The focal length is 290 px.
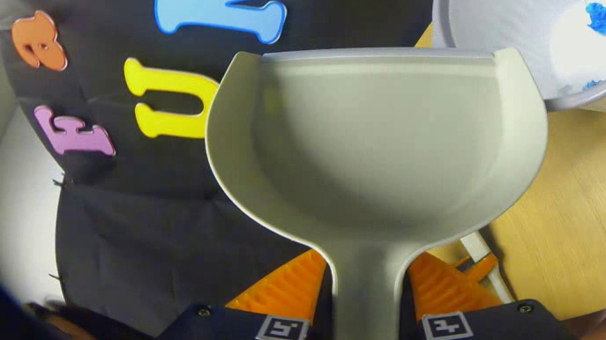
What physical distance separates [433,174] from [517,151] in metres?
0.050

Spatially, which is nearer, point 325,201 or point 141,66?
point 325,201

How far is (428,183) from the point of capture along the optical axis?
147mm

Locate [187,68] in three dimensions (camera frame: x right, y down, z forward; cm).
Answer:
(-27.1, -24.1, 56.1)

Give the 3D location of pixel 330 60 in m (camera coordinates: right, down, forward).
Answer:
(0.016, -0.080, 0.170)

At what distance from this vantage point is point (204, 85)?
602 millimetres

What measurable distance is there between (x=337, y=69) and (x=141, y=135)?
0.760 metres

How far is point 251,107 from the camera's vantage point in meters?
0.186

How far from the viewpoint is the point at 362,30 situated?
20.61 inches

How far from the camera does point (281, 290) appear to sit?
0.108 metres

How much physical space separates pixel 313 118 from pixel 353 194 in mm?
58

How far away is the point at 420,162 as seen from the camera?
15.0 centimetres

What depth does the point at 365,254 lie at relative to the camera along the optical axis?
0.121 m

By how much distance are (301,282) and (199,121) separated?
68.7cm

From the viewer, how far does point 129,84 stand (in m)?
0.575

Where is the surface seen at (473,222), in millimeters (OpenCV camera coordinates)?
(74, 30, 109)

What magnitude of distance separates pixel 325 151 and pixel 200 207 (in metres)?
0.985

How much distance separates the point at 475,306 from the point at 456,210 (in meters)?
0.070

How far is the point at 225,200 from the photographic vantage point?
106.7cm

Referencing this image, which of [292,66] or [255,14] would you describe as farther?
[255,14]

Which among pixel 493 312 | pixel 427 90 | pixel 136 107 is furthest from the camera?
pixel 136 107

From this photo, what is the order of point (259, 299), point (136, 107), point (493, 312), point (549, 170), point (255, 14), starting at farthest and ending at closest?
1. point (136, 107)
2. point (255, 14)
3. point (549, 170)
4. point (259, 299)
5. point (493, 312)
